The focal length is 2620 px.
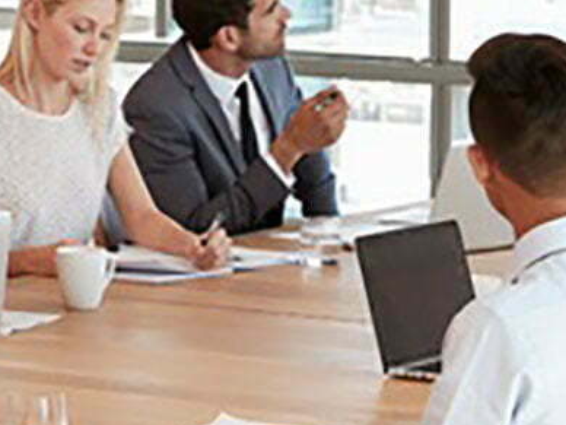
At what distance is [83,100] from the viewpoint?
5199 millimetres

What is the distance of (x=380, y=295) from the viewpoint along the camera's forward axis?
395 centimetres

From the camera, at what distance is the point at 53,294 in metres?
4.69

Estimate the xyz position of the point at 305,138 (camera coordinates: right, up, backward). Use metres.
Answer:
(0.05, 0.16, -5.58)

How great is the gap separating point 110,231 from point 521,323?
2374 millimetres

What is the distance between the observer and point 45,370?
397 centimetres

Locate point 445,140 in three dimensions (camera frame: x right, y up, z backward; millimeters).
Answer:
(574, 252, -9225)

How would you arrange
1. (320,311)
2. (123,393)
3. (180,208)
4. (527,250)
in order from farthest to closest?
(180,208) → (320,311) → (123,393) → (527,250)

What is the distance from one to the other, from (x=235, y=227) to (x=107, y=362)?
160cm

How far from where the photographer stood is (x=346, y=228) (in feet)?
18.0

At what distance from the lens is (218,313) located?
450cm

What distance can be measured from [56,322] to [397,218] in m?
1.45

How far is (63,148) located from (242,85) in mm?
864

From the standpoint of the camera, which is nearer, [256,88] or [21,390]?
[21,390]

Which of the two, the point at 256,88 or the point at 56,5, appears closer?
the point at 56,5

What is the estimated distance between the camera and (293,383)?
388 centimetres

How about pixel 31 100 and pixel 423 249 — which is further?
pixel 31 100

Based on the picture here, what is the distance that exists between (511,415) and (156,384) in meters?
0.95

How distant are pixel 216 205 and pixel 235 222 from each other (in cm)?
6

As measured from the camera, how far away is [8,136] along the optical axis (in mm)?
5036

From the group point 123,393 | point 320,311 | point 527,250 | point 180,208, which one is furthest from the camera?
point 180,208

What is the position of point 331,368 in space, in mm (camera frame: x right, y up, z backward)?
(75, -239, -4005)

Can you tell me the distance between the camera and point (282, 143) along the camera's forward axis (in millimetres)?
5604
